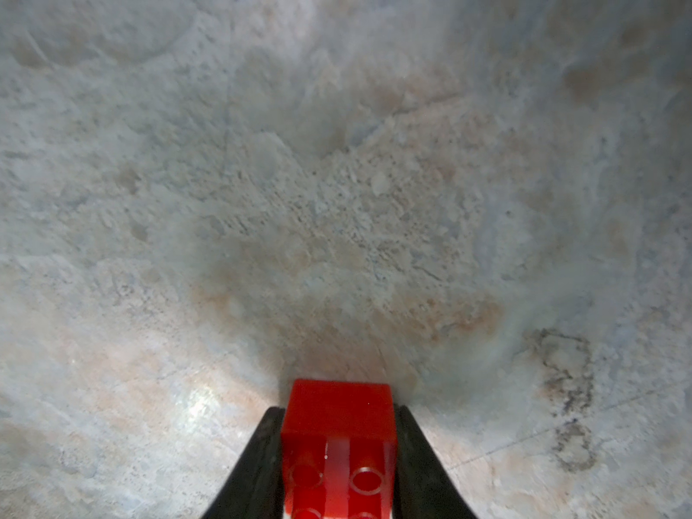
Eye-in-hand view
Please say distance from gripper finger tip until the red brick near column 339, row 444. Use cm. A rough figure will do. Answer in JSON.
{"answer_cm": 2}
